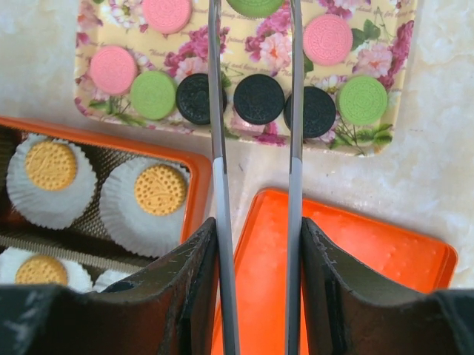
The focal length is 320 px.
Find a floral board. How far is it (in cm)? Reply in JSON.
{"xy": [255, 48], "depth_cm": 29.4}
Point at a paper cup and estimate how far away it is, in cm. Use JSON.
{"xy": [51, 208], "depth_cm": 31.4}
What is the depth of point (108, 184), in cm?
30.4
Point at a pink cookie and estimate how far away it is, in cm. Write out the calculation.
Location: (112, 66)
Edge pixels: (101, 90), (124, 49)
Apparent span = √((124 − 101)² + (90 − 49)²) = 47 px
True span ≈ 4.4 cm
Distance from the camera = focal length × true span / apparent span = 320 × 4.4 / 47 = 30.0 cm
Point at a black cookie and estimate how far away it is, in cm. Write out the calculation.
Location: (258, 96)
Edge pixels: (241, 81), (276, 117)
Apparent span = √((276 − 241)² + (117 − 81)²) = 50 px
True span ≈ 4.5 cm
Distance from the camera = focal length × true span / apparent span = 320 × 4.5 / 50 = 28.8 cm
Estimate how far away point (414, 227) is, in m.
0.31
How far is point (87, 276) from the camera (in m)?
0.32
